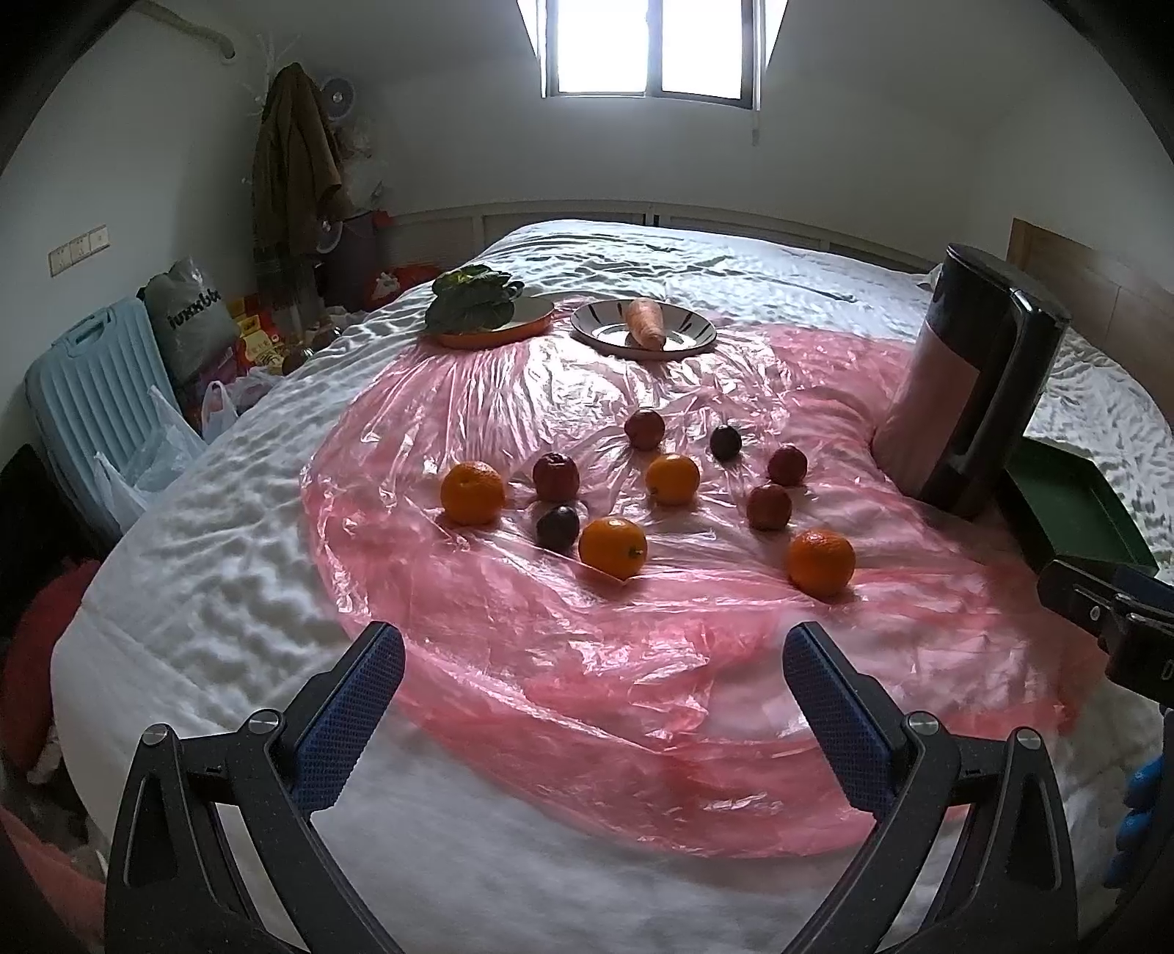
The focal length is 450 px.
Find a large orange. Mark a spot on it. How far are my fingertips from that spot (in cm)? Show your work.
Where the fingertips would meet: pixel (588, 612), depth ≈ 13.1 cm
Large orange: pixel (470, 488), depth ≈ 29.3 cm
Ahead = object depth - fingertip depth = 29.3 - 13.1 = 16.2 cm
Right of the fingertips ≈ -7.9 cm
Down from the fingertips ≈ -3.9 cm
Distance = sqrt(ahead^2 + right^2 + down^2) = sqrt(16.2^2 + (-7.9)^2 + (-3.9)^2) = 18.4 cm
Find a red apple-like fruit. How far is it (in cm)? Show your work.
Location: (556, 475)
Edge pixels: (533, 478), (579, 478)
Apparent size = 579 - 533 = 46 px
Real size ≈ 3.2 cm
Depth = focal length * real size / apparent size = 450 * 3.2 / 46 = 31.3 cm
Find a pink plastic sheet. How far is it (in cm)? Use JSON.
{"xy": [637, 707], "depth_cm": 18.2}
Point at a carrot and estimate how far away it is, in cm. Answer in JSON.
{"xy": [642, 312], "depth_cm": 52.2}
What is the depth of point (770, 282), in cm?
82.9
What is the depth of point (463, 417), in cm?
37.9
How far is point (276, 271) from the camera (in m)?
1.321
